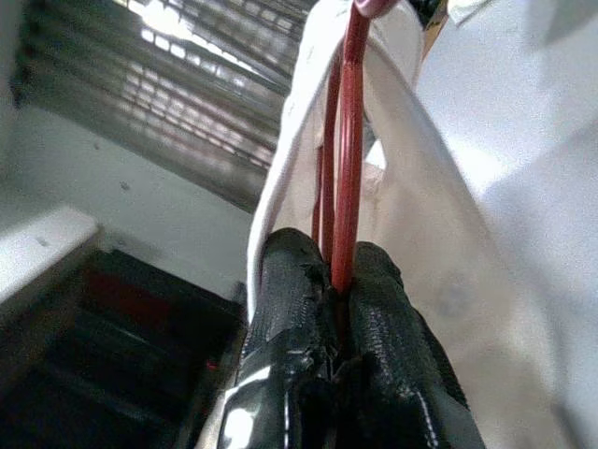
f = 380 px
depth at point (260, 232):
9 cm
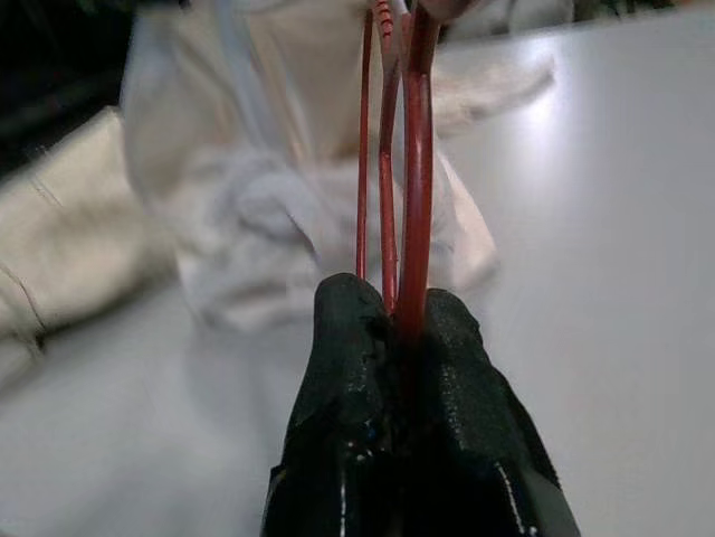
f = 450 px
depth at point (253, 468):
19 cm
